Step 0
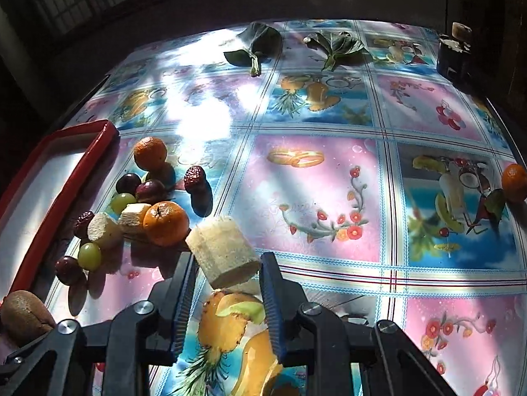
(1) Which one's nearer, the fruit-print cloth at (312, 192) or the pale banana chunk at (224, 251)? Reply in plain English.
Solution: Depth-wise, of the fruit-print cloth at (312, 192) and the pale banana chunk at (224, 251), the nearer is the pale banana chunk.
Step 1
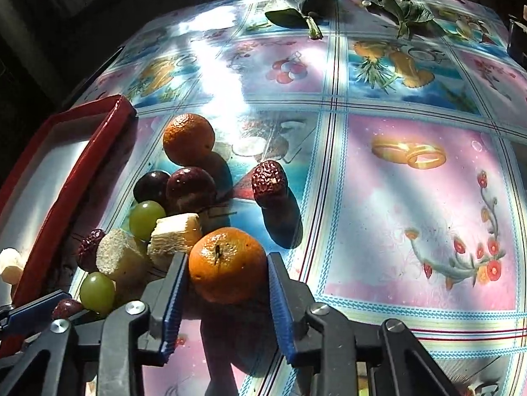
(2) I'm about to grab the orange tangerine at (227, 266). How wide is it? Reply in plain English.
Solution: The real width of the orange tangerine at (227, 266) is roughly 3.3cm.
